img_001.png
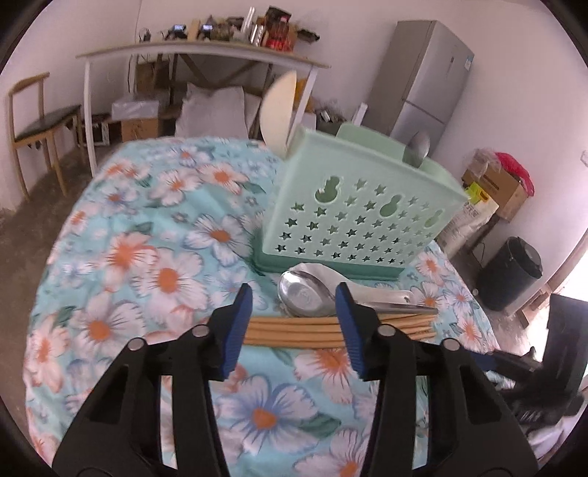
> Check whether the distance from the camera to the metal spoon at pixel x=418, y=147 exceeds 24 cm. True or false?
False.
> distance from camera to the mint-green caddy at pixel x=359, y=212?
From where the picture was taken, the mint-green caddy at pixel x=359, y=212 is about 17.9 cm away.
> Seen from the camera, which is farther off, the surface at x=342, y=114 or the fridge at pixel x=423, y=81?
When the surface at x=342, y=114 and the fridge at pixel x=423, y=81 are compared by camera distance, the farther is the surface at x=342, y=114.
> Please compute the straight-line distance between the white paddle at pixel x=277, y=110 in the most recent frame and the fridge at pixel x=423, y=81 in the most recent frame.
In the real scene, the white paddle at pixel x=277, y=110 in the most recent frame and the fridge at pixel x=423, y=81 in the most recent frame are separated by 202.5 cm, point to point.
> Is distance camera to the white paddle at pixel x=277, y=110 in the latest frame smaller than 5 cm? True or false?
False.
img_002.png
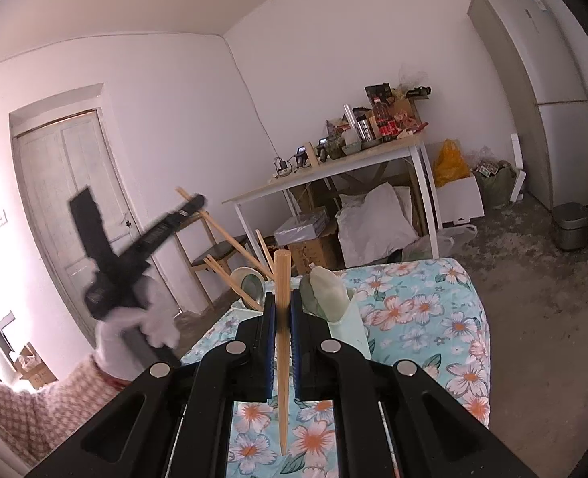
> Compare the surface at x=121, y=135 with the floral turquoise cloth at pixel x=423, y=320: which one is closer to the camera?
In the depth comparison of the surface at x=121, y=135 and the floral turquoise cloth at pixel x=423, y=320, the closer one is the floral turquoise cloth at pixel x=423, y=320.
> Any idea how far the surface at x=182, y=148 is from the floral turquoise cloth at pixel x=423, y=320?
A string stretched from the surface at x=182, y=148 to the floral turquoise cloth at pixel x=423, y=320 would measure 213.0 cm.
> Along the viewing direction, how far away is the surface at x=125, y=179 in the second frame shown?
Looking through the camera, the surface at x=125, y=179 in the second frame shown is about 154.6 cm away.
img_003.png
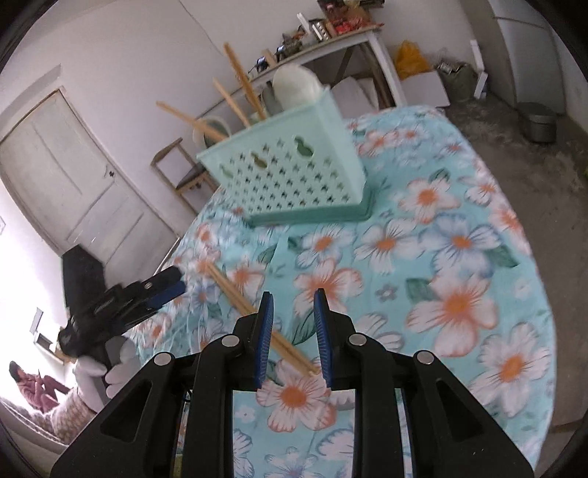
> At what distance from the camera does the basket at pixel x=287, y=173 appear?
The image puts the basket at pixel x=287, y=173 at a depth of 23.8 cm.
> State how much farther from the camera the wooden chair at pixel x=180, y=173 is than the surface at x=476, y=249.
The front-to-back separation from the surface at x=476, y=249 back to the wooden chair at pixel x=180, y=173 is 150.5 cm.
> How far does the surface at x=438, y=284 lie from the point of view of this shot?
The surface at x=438, y=284 is at a depth of 14.8 cm.
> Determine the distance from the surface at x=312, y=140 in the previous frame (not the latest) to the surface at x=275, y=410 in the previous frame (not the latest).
In the real scene, the surface at x=312, y=140 in the previous frame (not the latest) and the surface at x=275, y=410 in the previous frame (not the latest) are separated by 247.2 cm, point to point.
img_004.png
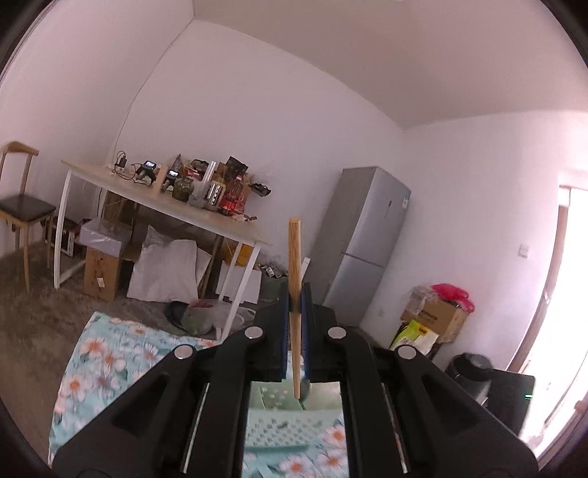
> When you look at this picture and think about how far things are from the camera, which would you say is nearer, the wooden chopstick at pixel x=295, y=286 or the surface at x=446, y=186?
Between the surface at x=446, y=186 and the wooden chopstick at pixel x=295, y=286, the nearer to the camera turns out to be the wooden chopstick at pixel x=295, y=286.
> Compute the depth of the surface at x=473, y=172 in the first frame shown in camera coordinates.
The range from the camera to the surface at x=473, y=172 in the first frame shown is 118.7 cm.
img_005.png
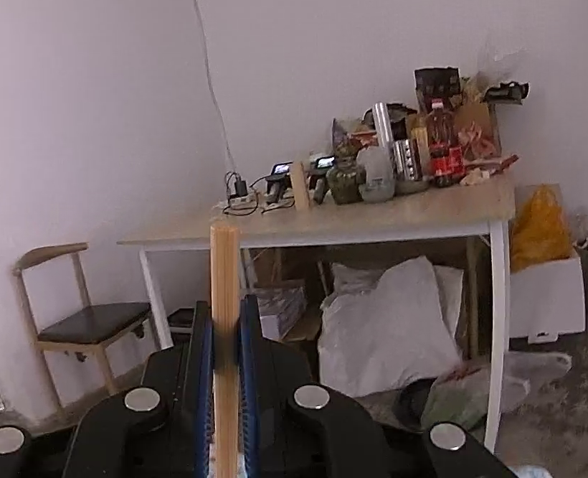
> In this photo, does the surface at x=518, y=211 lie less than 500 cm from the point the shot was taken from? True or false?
True.
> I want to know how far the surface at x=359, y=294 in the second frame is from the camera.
The estimated depth of the surface at x=359, y=294 in the second frame from the camera is 46.3 cm.
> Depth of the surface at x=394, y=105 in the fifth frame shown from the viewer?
The surface at x=394, y=105 in the fifth frame shown sits 209.2 cm from the camera.
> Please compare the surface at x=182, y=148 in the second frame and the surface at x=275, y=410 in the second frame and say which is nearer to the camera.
Of the surface at x=182, y=148 in the second frame and the surface at x=275, y=410 in the second frame, the shallower in depth is the surface at x=275, y=410 in the second frame.
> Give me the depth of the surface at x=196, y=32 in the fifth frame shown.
From the lens, the surface at x=196, y=32 in the fifth frame shown is about 260.7 cm away.
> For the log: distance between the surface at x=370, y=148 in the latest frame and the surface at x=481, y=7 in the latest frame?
The actual distance between the surface at x=370, y=148 in the latest frame and the surface at x=481, y=7 in the latest frame is close to 104.5 cm.
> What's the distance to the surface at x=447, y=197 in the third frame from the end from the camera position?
As far as I can tell, the surface at x=447, y=197 in the third frame from the end is 18.7 cm from the camera.
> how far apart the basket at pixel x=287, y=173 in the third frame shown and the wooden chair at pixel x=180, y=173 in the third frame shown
The wooden chair at pixel x=180, y=173 in the third frame shown lies at a distance from the basket at pixel x=287, y=173 in the third frame shown of about 174.8 cm.
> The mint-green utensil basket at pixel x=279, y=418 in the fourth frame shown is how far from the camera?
The distance from the camera to the mint-green utensil basket at pixel x=279, y=418 in the fourth frame shown is 21.8 cm.
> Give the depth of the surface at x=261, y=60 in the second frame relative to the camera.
The estimated depth of the surface at x=261, y=60 in the second frame from the camera is 224.8 cm.
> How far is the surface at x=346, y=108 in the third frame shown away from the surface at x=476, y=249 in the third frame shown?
The distance separating the surface at x=346, y=108 in the third frame shown and the surface at x=476, y=249 in the third frame shown is roughly 149.2 cm.
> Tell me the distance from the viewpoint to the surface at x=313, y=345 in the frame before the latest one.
From the lens, the surface at x=313, y=345 in the frame before the latest one is about 7.4 cm away.
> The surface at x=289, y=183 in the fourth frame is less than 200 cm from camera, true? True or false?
False.
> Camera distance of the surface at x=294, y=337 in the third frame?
The image puts the surface at x=294, y=337 in the third frame at a depth of 18.5 cm.
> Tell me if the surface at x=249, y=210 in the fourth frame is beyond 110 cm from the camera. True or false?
True.
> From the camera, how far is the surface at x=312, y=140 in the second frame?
The image puts the surface at x=312, y=140 in the second frame at a depth of 240.3 cm.
